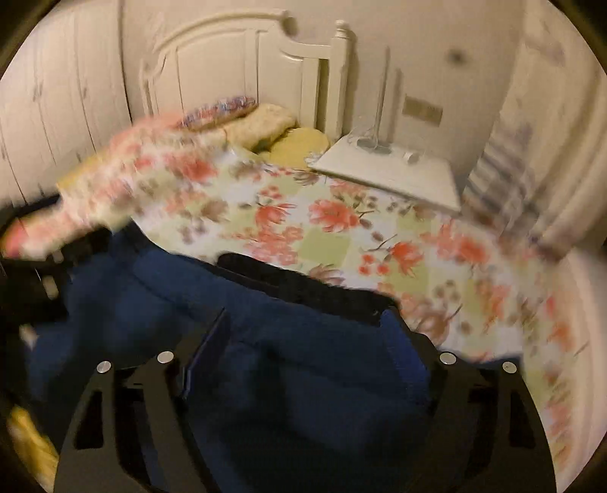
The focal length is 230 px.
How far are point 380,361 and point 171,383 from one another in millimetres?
154

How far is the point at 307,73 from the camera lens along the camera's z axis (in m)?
0.811

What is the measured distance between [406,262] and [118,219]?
0.470 m

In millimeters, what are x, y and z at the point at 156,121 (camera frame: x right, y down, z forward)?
(-931, -808, 1078)

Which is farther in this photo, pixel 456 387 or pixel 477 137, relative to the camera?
pixel 477 137

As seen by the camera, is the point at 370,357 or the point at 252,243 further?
the point at 252,243

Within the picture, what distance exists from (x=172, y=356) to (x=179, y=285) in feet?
0.511

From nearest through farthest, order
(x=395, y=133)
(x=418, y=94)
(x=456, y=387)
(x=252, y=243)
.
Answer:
(x=456, y=387) < (x=252, y=243) < (x=418, y=94) < (x=395, y=133)

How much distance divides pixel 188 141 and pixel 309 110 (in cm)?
69.3

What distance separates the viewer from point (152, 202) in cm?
35.7

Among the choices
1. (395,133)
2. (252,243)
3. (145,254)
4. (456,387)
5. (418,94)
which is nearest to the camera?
(456,387)

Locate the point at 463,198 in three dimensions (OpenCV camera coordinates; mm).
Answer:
(565, -190, 684)

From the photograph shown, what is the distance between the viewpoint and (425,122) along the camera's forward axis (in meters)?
0.799

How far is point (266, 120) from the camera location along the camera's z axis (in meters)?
0.866

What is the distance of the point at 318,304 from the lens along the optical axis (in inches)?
8.67

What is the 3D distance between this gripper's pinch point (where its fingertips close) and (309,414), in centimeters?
8.2

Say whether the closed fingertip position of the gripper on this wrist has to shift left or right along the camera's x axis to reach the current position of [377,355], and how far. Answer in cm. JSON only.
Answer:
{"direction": "right", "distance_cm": 5.7}

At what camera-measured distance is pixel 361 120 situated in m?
0.916

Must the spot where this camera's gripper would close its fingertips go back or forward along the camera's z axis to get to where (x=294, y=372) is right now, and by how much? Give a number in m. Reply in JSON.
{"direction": "forward", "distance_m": 0.036}

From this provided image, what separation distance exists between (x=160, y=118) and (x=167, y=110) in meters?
0.180

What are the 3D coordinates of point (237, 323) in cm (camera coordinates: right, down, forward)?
(-5.7, 6.1, 18.6)

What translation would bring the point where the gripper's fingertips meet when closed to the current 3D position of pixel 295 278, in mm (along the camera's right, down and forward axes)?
(-11, -7, 122)

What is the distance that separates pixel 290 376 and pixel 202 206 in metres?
0.310

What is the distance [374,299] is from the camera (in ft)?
0.774

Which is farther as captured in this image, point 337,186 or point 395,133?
point 395,133

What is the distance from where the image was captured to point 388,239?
322 mm

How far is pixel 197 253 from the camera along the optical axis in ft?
0.973
